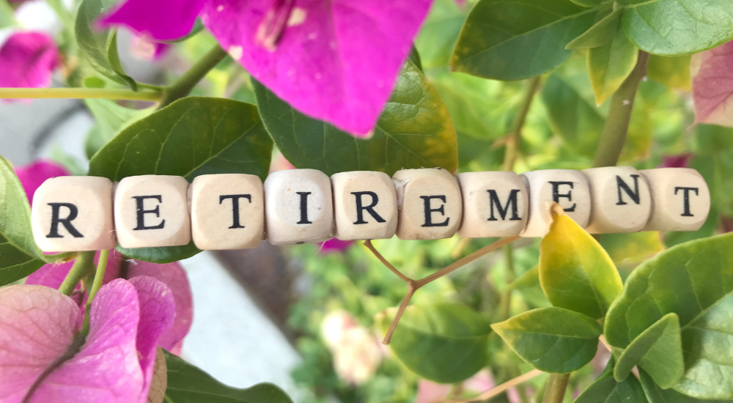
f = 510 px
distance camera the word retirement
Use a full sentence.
From where the picture was taken, the word retirement is about 2.7 inches away.
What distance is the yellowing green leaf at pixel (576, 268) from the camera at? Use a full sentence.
From the viewpoint of this photo, the yellowing green leaf at pixel (576, 268) is 2.8 inches away.
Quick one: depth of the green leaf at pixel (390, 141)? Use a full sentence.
From the look of it, the green leaf at pixel (390, 141) is 3.0 inches from the camera.
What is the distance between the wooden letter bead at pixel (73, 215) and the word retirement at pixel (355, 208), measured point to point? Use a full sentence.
The vector from the wooden letter bead at pixel (73, 215) to the word retirement at pixel (355, 208) has a length of 1.4 inches.
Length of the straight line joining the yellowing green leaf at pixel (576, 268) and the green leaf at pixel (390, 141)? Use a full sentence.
The Euclidean distance from the yellowing green leaf at pixel (576, 268) to the green leaf at pixel (390, 141) measures 1.3 inches.
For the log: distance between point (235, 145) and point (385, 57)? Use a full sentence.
In the real scene, point (235, 145) and point (385, 57) are separated by 1.4 inches, point to point.
